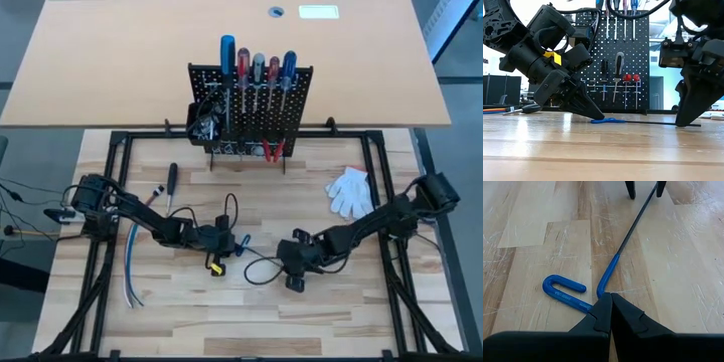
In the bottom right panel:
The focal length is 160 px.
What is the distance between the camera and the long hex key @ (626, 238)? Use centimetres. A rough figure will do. 18 centimeters.
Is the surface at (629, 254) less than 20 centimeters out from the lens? Yes.
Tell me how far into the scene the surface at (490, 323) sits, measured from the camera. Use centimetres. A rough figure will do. 13 centimeters.
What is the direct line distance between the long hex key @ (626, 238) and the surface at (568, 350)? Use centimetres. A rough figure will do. 15 centimeters.
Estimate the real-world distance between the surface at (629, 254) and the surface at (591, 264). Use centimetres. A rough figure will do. 4 centimeters.
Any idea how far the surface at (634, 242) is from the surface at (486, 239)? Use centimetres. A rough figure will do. 17 centimeters.
